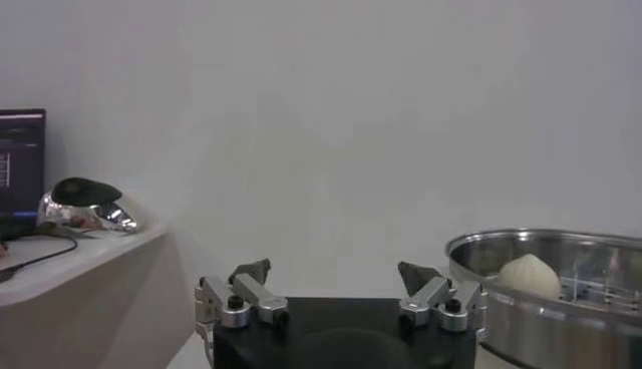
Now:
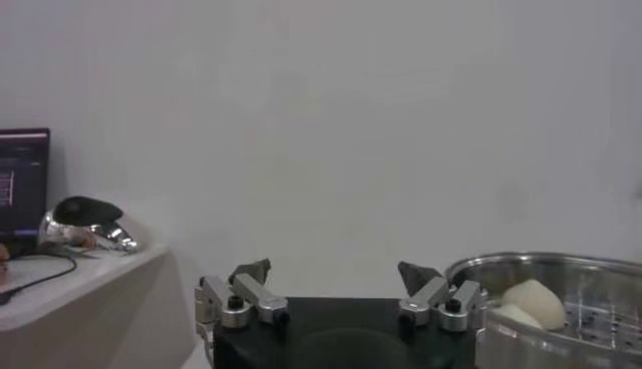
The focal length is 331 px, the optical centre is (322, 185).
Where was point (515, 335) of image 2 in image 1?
[512, 302]
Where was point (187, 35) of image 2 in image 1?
[182, 13]
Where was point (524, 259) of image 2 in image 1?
[522, 235]
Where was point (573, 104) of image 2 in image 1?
[573, 83]
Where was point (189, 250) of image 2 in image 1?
[188, 231]
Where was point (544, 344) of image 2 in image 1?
[541, 310]
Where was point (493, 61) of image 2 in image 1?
[493, 39]
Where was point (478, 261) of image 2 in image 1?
[477, 237]
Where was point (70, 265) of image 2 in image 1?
[70, 244]
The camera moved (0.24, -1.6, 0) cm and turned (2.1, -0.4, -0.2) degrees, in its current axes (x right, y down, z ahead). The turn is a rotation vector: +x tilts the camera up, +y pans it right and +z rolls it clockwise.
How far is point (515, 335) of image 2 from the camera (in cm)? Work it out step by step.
Same point in image 1: (512, 302)
Lens distortion: small
Corrected for the turn = (512, 302) rotated by (-2.1, 0.4, 0.2) degrees = (517, 317)
Parallax in y = 317 − 335 = -18 px
Pixels from centre = 317 − 185 = 132 px
Depth = (focal length × move down − pixels from centre × move ahead) / parallax = (331 × (-1.6) − 132 × 0) / (-18) = (-529.6 − 0) / (-18) = -529.6 / (-18) = 29.4 cm
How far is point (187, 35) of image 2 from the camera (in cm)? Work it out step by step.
Same point in image 1: (182, 13)
Lens distortion: small
Corrected for the turn = (182, 13) rotated by (-2.1, 0.4, 0.2) degrees = (188, 28)
Parallax in y = 28 − 35 = -7 px, too small to triangulate
Depth by eye ≈ 66.0 cm
